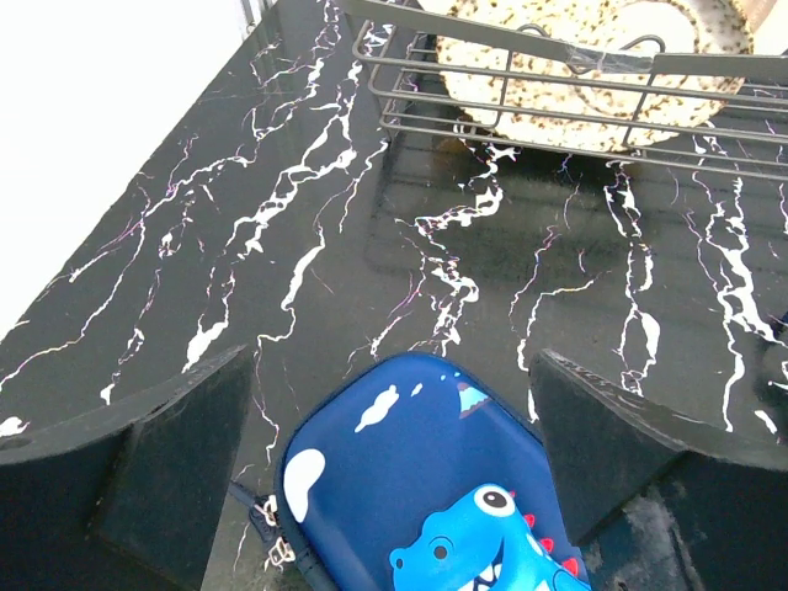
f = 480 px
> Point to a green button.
not visible
